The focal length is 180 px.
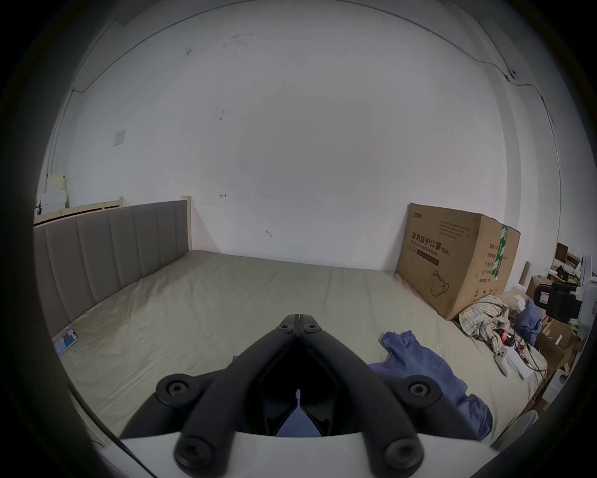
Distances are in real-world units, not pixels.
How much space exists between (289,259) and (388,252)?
68.8 cm

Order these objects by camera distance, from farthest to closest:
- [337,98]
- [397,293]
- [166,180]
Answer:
1. [166,180]
2. [337,98]
3. [397,293]

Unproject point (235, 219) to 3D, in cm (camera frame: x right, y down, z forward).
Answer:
(-41.9, -13.5, 111.0)

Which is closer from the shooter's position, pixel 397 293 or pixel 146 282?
pixel 146 282

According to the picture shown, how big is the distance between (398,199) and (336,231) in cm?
48.6

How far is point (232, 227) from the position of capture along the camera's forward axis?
112.4 centimetres

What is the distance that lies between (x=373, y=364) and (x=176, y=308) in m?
0.680

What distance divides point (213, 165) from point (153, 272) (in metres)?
0.767

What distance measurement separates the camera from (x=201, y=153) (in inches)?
39.54

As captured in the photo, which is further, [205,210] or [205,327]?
[205,210]

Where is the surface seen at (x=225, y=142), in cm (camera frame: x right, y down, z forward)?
(-48.3, -64.1, 98.9)

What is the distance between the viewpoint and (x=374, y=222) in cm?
108.9

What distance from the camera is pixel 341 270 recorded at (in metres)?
1.072

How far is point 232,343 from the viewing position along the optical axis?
431 millimetres

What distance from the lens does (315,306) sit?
0.677 m

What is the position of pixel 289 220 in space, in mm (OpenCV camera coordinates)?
(-63, -122, 1103)

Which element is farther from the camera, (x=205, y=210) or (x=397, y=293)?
(x=205, y=210)

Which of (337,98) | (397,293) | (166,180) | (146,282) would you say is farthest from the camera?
(166,180)

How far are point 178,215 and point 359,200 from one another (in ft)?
3.799

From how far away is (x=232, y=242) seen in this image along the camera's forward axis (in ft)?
3.762

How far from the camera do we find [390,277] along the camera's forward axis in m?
1.030

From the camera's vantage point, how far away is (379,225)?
1.092m

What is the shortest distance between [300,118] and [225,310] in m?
1.122
